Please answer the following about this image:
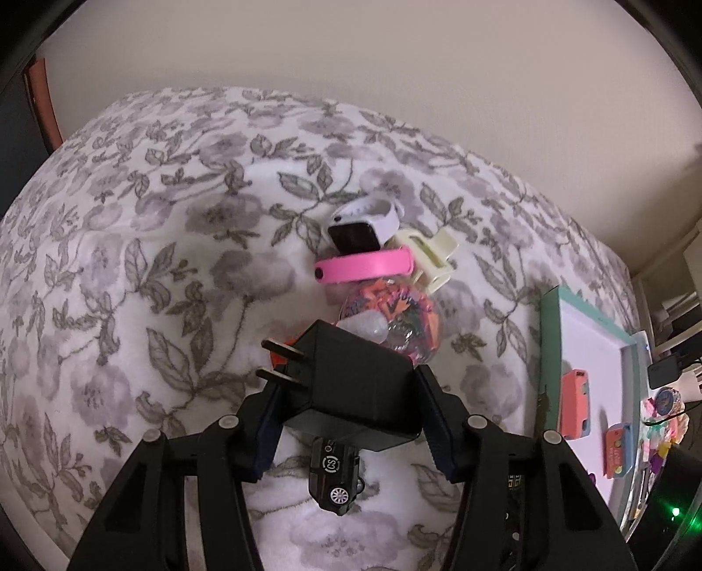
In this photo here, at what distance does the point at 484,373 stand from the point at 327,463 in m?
0.140

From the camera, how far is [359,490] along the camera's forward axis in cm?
13.9

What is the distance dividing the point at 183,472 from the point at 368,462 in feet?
0.398

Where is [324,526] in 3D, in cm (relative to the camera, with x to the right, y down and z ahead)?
(-1.6, 14.3, 12.7)

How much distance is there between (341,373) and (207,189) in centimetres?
23.2

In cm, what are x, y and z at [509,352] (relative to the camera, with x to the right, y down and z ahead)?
(13.9, 4.4, 20.4)

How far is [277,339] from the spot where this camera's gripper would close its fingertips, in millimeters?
67

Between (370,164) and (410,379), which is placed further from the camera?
(370,164)

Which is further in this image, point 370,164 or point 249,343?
point 370,164

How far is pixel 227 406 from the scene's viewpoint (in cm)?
15.1

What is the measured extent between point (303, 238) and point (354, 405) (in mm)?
159

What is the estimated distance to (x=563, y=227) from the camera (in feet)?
1.032

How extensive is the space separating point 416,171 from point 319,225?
5.78 inches

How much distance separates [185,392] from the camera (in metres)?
0.147

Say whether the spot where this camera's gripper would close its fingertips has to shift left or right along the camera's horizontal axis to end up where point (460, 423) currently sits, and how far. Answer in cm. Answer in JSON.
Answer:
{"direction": "right", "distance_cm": 3.7}

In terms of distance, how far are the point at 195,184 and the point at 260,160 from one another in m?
0.074

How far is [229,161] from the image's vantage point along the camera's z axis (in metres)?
0.242

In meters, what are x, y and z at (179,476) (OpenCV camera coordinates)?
(-0.055, 0.056, 0.060)

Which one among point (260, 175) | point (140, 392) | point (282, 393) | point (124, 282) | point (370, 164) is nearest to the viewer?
point (282, 393)

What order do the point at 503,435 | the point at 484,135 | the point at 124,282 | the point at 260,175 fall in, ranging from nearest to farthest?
1. the point at 503,435
2. the point at 124,282
3. the point at 260,175
4. the point at 484,135

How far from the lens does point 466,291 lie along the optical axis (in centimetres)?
22.1

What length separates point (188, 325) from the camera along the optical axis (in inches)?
6.57

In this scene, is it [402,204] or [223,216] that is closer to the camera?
[223,216]

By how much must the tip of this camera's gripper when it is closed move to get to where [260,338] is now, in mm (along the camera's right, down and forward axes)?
(-60, -10, 43)

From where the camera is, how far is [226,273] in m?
0.189

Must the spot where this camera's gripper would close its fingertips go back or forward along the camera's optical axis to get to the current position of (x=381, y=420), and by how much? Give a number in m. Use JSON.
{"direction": "back", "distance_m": 0.041}

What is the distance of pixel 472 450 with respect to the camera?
66 mm
